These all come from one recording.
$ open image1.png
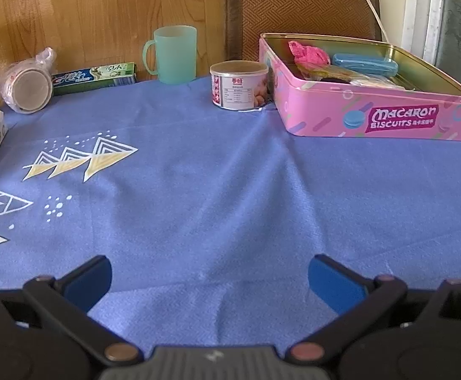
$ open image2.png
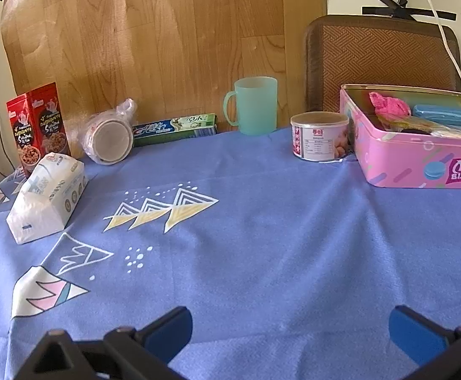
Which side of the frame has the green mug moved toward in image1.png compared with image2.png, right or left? Left.
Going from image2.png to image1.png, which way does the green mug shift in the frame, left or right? Left.
